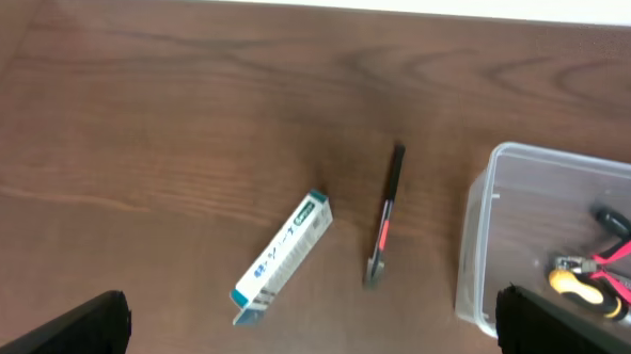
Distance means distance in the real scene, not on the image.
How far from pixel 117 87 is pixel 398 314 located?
498 millimetres

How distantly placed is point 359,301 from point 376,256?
2.19 inches

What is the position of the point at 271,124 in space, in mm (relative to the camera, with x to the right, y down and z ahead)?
(-60, -72, 478)

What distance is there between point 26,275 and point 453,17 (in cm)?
67.8

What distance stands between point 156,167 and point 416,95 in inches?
14.48

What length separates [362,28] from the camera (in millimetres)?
524

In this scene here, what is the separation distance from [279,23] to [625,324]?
584mm

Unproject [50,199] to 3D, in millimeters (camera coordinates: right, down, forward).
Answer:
(-351, 31, 462)

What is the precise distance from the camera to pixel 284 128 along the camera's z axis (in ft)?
1.558

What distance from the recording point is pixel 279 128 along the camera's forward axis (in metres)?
0.476

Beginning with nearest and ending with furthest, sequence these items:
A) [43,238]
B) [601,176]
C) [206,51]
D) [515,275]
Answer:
[601,176] < [515,275] < [43,238] < [206,51]

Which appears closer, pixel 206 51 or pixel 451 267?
pixel 451 267

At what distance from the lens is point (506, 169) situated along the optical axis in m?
0.365

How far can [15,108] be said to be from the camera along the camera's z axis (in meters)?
0.517

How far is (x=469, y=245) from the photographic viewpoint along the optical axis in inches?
14.14

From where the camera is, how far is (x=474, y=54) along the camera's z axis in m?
0.495

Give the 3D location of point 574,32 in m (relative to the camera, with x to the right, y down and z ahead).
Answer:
(0.380, -0.212, 0.496)

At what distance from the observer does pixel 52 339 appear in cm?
6.7

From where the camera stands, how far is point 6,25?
542 millimetres

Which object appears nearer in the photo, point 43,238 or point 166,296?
point 166,296

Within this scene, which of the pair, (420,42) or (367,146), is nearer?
(367,146)

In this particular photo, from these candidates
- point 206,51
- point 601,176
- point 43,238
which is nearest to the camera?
point 601,176

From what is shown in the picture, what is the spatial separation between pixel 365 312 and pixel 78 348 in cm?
35.1
